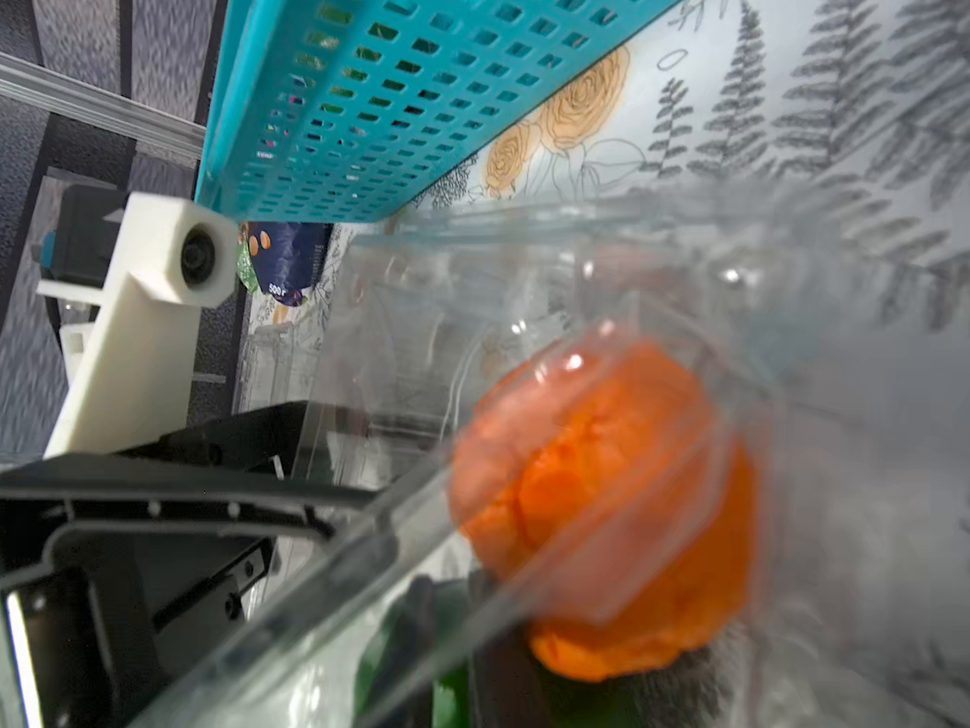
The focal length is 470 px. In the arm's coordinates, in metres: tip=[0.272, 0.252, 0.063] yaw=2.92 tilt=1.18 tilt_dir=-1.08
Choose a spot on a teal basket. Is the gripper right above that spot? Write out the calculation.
Teal basket: pixel (413, 23)
Where the gripper would land: (627, 577)
Error right in the picture ≈ 0.000 m
Error up in the picture ≈ 0.134 m
Picture right, in the arm's axes = (cos(yaw), sin(yaw)) = (cos(2.92), sin(2.92)) = (-0.976, 0.220)
Picture up, in the arm's axes = (-sin(yaw), cos(yaw)) = (-0.220, -0.976)
Move = error right × picture right + error up × picture up = 0.000 × (-0.976, 0.220) + 0.134 × (-0.220, -0.976) = (-0.029, -0.131) m
Target = tip + move = (0.272, 0.252) + (-0.029, -0.131) = (0.243, 0.121) m
Distance to move = √((-0.029)² + (-0.131)²) = 0.134 m
Lined up (within 0.02 m)? 0.134 ≥ 0.02, so no
